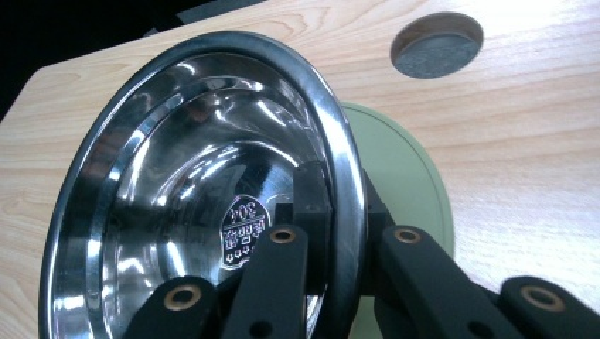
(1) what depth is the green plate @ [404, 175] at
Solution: Roughly 5.9 inches.
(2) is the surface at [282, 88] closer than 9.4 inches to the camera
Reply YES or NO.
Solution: YES.
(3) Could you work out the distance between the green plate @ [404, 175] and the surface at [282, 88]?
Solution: Roughly 2.9 inches.
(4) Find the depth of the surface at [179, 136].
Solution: Roughly 7.1 inches.
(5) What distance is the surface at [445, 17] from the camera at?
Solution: Roughly 7.2 inches.
